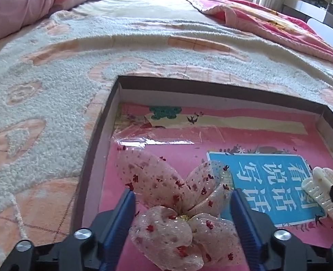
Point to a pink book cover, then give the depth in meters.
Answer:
(250, 144), 0.219 meters

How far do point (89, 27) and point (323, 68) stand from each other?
687 mm

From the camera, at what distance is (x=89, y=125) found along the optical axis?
21.8 centimetres

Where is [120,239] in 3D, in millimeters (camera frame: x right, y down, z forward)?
(-22, 47, 87)

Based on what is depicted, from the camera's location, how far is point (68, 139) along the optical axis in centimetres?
20.1

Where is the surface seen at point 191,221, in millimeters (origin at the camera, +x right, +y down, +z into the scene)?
(15, 52, 120)

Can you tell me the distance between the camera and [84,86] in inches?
10.94

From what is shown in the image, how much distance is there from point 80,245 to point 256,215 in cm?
7.7

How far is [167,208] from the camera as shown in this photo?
4.86 inches

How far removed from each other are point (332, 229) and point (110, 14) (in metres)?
0.763

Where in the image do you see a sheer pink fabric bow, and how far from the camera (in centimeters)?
(178, 215), 12.9 centimeters

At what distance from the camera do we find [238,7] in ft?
3.015

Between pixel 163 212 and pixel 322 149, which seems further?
pixel 322 149

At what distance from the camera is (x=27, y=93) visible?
0.875 ft

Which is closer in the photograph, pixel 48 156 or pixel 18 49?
pixel 48 156

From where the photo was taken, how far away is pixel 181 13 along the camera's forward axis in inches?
25.89

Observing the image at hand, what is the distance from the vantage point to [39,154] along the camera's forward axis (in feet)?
0.603

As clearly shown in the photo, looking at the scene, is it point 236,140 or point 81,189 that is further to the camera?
point 236,140

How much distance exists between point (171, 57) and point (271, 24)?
0.683 metres

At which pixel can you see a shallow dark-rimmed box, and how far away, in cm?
[217,83], 23.7 cm
